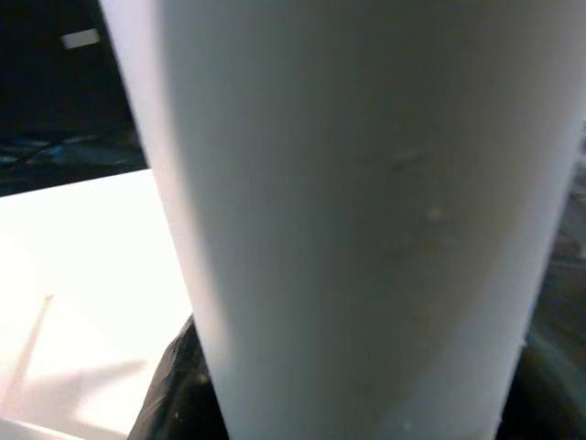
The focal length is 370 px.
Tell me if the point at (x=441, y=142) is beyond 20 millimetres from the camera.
Yes

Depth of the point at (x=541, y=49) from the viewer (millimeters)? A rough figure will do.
44 millimetres

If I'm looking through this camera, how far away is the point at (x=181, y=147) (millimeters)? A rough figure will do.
51 millimetres

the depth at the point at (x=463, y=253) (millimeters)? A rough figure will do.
51 millimetres

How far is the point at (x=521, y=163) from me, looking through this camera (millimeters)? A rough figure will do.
49 millimetres

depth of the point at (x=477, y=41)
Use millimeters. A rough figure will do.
41 millimetres

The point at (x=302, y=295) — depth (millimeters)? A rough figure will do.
52 millimetres

